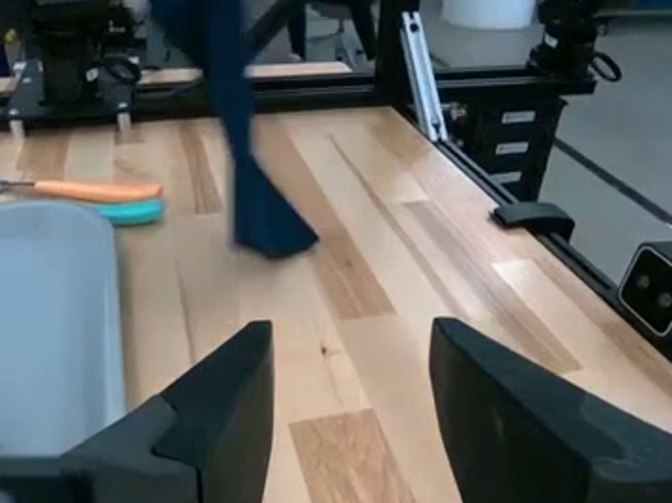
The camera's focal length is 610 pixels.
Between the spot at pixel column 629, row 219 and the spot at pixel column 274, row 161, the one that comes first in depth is the spot at pixel column 274, row 161.
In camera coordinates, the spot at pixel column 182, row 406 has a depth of 7 centimeters.
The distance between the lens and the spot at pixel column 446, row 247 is 47 centimeters.
